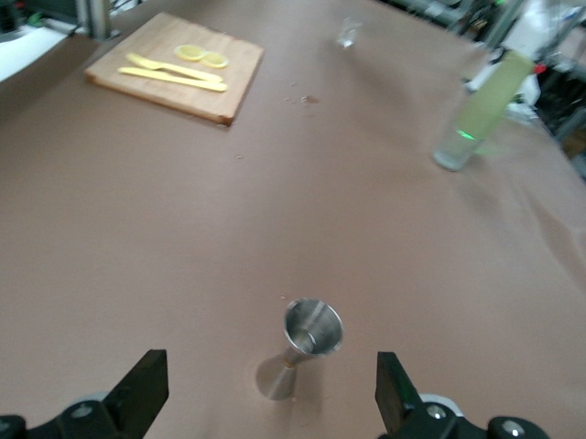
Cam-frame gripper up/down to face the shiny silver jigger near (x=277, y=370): down
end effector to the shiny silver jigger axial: 18.3 cm
